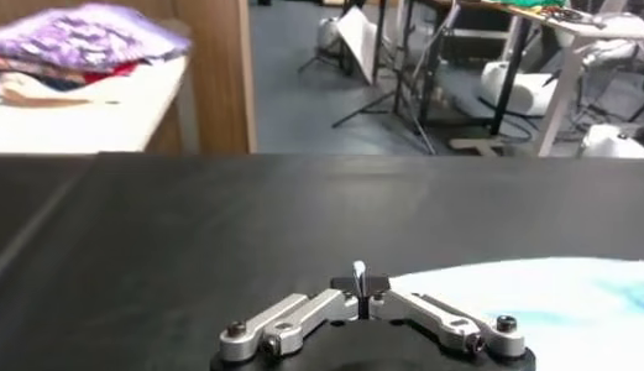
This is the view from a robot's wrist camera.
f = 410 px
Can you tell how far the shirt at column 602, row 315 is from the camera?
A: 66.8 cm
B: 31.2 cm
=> B
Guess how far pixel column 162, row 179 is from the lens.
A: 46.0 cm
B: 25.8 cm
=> A
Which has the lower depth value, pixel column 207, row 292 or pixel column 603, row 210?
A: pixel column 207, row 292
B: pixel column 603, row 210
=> A
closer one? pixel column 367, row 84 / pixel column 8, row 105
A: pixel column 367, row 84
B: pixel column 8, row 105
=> B
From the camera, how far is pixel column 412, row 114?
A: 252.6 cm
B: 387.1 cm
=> A
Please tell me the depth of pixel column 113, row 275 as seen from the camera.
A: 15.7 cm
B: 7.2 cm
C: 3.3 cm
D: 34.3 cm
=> D
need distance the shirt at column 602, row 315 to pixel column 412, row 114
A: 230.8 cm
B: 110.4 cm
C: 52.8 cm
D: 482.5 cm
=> A
